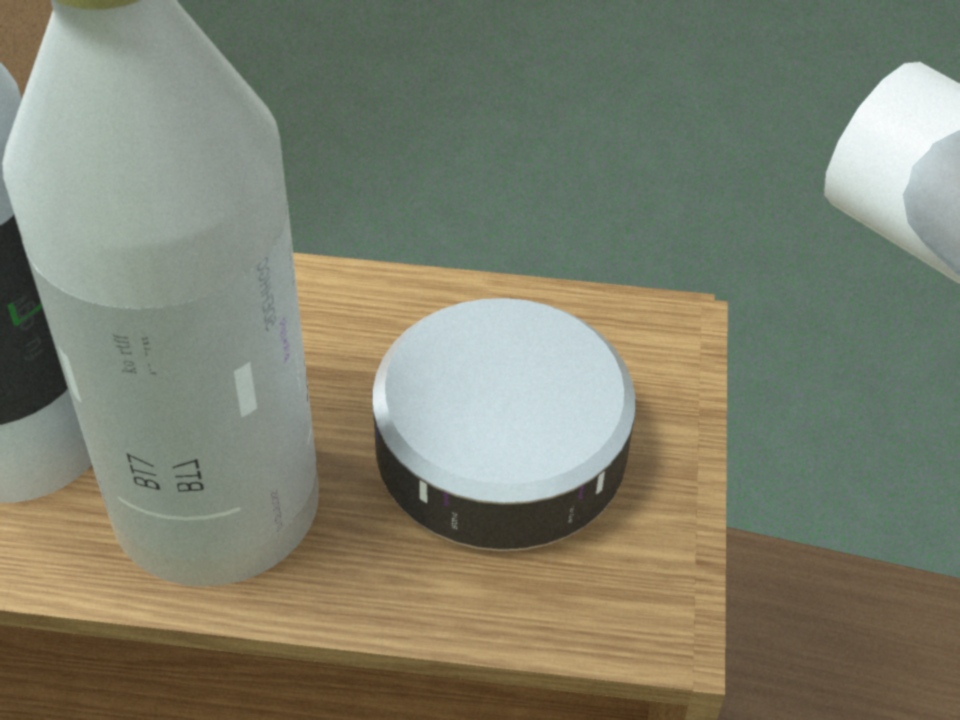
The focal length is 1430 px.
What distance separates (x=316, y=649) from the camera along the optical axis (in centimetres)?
43.7

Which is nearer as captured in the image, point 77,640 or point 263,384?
point 263,384

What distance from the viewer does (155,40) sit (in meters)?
0.32

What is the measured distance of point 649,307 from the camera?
53.1cm

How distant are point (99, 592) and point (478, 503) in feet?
0.40

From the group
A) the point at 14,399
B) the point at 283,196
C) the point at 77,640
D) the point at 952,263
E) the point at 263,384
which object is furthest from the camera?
the point at 77,640

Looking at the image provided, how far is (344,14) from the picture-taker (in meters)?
2.54

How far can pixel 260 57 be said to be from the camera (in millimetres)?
2454

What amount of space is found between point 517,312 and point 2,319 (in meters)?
0.17

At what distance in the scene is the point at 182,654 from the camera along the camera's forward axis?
59.6cm

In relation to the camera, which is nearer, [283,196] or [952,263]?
[283,196]

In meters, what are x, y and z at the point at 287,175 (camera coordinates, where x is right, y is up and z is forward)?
(-0.305, 0.292, 2.260)

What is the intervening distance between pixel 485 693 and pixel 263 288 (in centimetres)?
27.4

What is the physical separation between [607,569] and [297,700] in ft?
0.61

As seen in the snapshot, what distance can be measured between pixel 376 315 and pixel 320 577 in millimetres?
113

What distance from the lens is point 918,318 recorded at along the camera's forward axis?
208.7cm

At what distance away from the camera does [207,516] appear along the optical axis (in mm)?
420

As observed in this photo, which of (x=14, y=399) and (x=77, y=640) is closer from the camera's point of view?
(x=14, y=399)

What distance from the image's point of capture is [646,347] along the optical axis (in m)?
0.52

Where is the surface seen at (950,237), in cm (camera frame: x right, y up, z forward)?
(15.2, 4.0, 46.2)

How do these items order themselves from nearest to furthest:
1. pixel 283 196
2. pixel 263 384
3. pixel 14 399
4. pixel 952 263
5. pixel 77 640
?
1. pixel 283 196
2. pixel 263 384
3. pixel 14 399
4. pixel 952 263
5. pixel 77 640

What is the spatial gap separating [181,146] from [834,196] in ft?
0.93

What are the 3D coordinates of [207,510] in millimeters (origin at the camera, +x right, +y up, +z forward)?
(-80, -44, 418)
